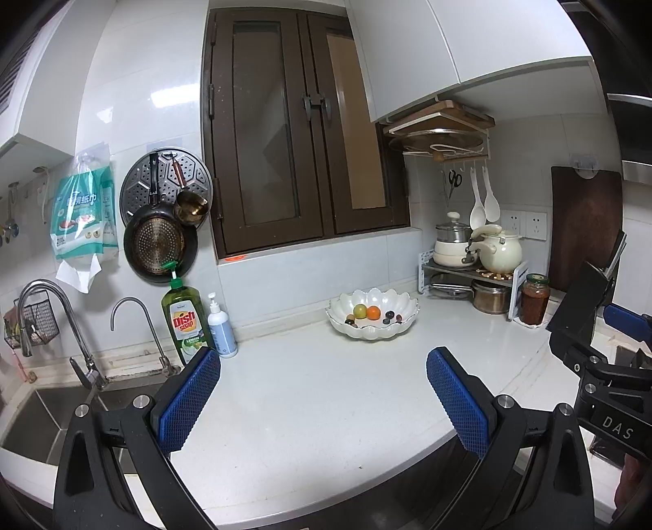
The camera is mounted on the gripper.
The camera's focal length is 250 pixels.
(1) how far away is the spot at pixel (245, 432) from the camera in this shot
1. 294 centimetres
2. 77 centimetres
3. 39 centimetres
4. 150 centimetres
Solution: 3.
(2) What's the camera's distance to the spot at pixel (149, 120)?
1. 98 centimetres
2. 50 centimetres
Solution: 2.
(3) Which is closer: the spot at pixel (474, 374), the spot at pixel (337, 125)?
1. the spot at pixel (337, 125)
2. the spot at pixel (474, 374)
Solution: 2.
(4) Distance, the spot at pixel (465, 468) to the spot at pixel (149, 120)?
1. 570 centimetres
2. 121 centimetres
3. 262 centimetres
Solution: 2.
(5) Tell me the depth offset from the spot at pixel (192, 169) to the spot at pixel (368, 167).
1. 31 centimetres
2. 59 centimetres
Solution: 1.
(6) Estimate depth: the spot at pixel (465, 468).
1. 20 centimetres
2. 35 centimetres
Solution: 2.
